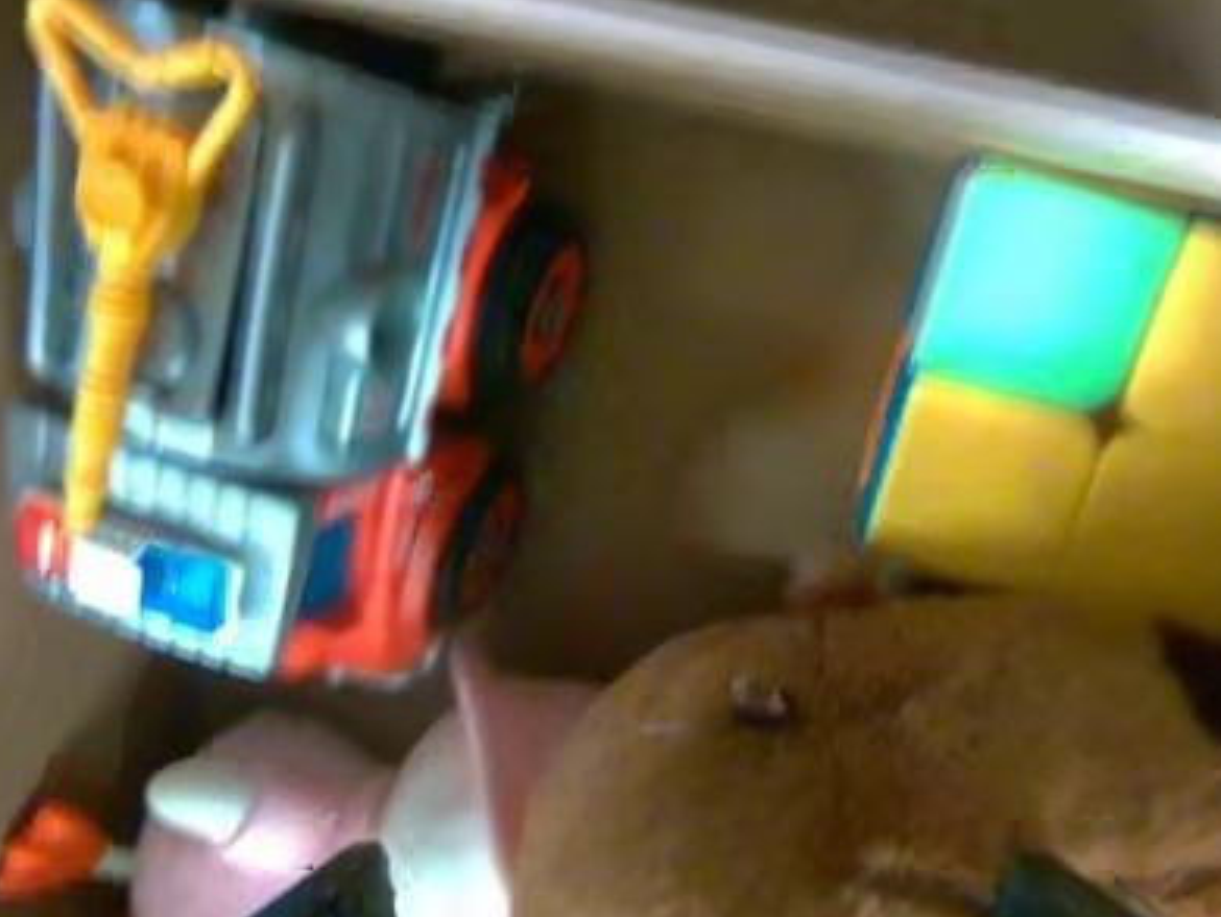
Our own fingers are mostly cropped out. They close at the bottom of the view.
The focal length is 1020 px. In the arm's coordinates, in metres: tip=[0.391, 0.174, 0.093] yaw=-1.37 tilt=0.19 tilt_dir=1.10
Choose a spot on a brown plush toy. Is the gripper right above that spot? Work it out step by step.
Brown plush toy: at (815, 771)
Spot straight below the gripper: (711, 866)
Offset right in the image ≈ 0.010 m
Offset up in the image ≈ 0.006 m
Image right, in the arm's axes = (cos(yaw), sin(yaw)) = (cos(-1.37), sin(-1.37)) = (0.199, -0.980)
Image up, in the arm's axes = (-sin(yaw), cos(yaw)) = (0.980, 0.199)
Move = offset right × image right + offset up × image up = 0.010 × (0.199, -0.980) + 0.006 × (0.980, 0.199) = (0.008, -0.009) m
Target = tip + move = (0.391, 0.174) + (0.008, -0.009) = (0.399, 0.165) m
Distance to move = √(0.008² + (-0.009)²) = 0.012 m
Lined up (within 0.02 m)? 0.012 < 0.02, so yes
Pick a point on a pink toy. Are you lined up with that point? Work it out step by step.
Pink toy: at (280, 796)
Spot straight below the gripper: (711, 866)
Offset right in the image ≈ -0.084 m
Offset up in the image ≈ -0.037 m (measured in the arm's xy plane; from this camera angle, the point appears above the landing spot)
Image right, in the arm's axes = (cos(yaw), sin(yaw)) = (cos(-1.37), sin(-1.37)) = (0.199, -0.980)
Image up, in the arm's axes = (-sin(yaw), cos(yaw)) = (0.980, 0.199)
Move = offset right × image right + offset up × image up = -0.084 × (0.199, -0.980) + (-0.037) × (0.980, 0.199) = (-0.053, 0.075) m
Target = tip + move = (0.391, 0.174) + (-0.053, 0.075) = (0.338, 0.249) m
Distance to move = √((-0.053)² + 0.075²) = 0.092 m
Lined up (within 0.02 m)? 0.092 ≥ 0.02, so no
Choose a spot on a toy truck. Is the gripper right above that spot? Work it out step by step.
Toy truck: at (308, 264)
Spot straight below the gripper: (711, 866)
Offset right in the image ≈ -0.052 m
Offset up in the image ≈ 0.055 m
Image right, in the arm's axes = (cos(yaw), sin(yaw)) = (cos(-1.37), sin(-1.37)) = (0.199, -0.980)
Image up, in the arm's axes = (-sin(yaw), cos(yaw)) = (0.980, 0.199)
Move = offset right × image right + offset up × image up = -0.052 × (0.199, -0.980) + 0.055 × (0.980, 0.199) = (0.044, 0.062) m
Target = tip + move = (0.391, 0.174) + (0.044, 0.062) = (0.435, 0.236) m
Distance to move = √(0.044² + 0.062²) = 0.076 m
Lined up (within 0.02 m)? 0.076 ≥ 0.02, so no
